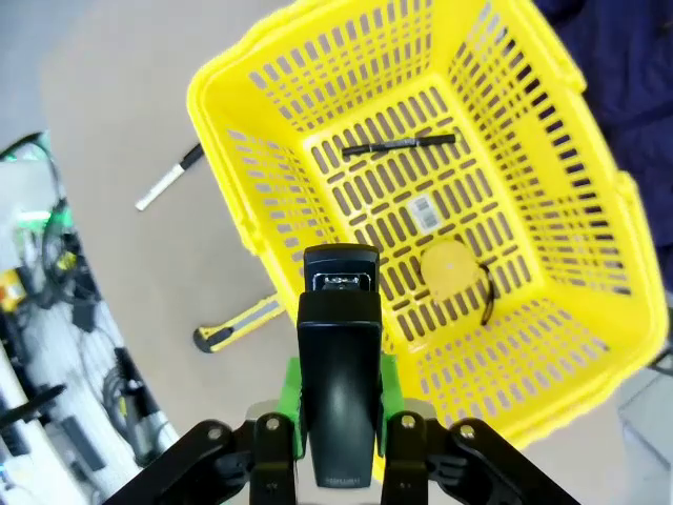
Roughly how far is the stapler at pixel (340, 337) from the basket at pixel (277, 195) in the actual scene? 209 mm
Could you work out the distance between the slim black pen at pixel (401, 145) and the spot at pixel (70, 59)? 557 mm
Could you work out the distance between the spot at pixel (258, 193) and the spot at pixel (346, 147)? 169 mm
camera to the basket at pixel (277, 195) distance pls 301 mm
